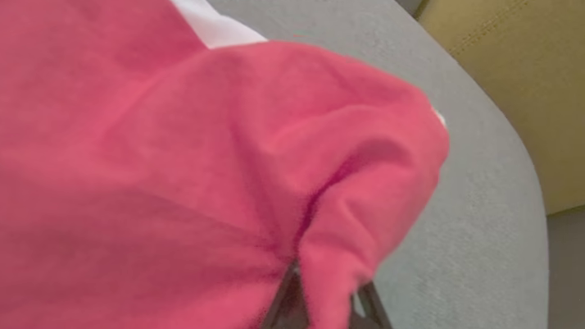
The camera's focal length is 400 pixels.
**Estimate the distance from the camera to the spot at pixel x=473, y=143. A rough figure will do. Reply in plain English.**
From where the picture was taken, the spot at pixel x=473, y=143 is about 300 mm away.

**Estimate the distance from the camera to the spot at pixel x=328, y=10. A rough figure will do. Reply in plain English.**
From where the picture was taken, the spot at pixel x=328, y=10 is about 254 mm away.

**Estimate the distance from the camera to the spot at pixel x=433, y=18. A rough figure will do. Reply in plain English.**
From where the picture was taken, the spot at pixel x=433, y=18 is about 465 mm away.

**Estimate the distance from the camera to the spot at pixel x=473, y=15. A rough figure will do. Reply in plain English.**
From where the picture was taken, the spot at pixel x=473, y=15 is about 408 mm away.

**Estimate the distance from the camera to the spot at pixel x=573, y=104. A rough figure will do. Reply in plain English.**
From where the picture was taken, the spot at pixel x=573, y=104 is about 378 mm away.

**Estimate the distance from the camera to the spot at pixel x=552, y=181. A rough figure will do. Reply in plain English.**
From where the picture was taken, the spot at pixel x=552, y=181 is about 454 mm away.

